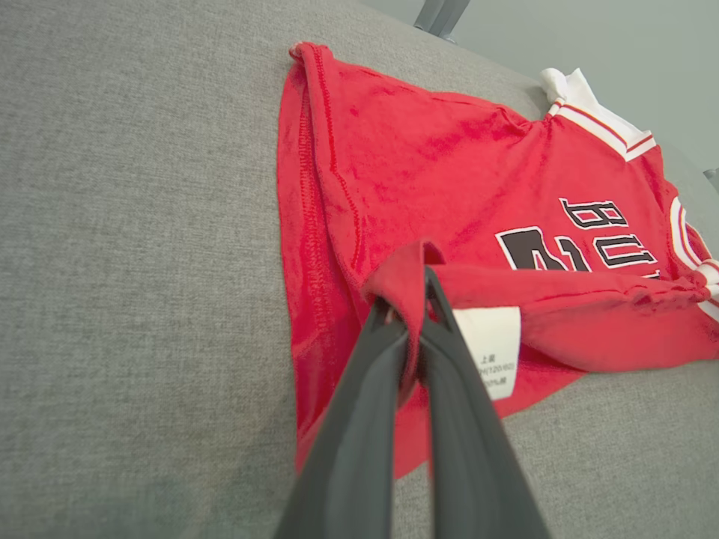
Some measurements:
Which of these is closer to the viewer: the point at (520, 215) or the point at (529, 337)?
Looking at the point at (520, 215) and the point at (529, 337), the camera sits closer to the point at (529, 337).
Which of these is closer to the viewer: the point at (64, 211) or the point at (231, 90)?
Looking at the point at (64, 211) and the point at (231, 90), the camera sits closer to the point at (64, 211).
Which of these is closer to the viewer: the garment located at (440, 173) or the point at (65, 242)?
Looking at the garment located at (440, 173) and the point at (65, 242), the camera sits closer to the point at (65, 242).
From where this photo was taken, how far away is the point at (40, 119)?
From where the picture was taken, the point at (40, 119) is about 15.6 centimeters away.
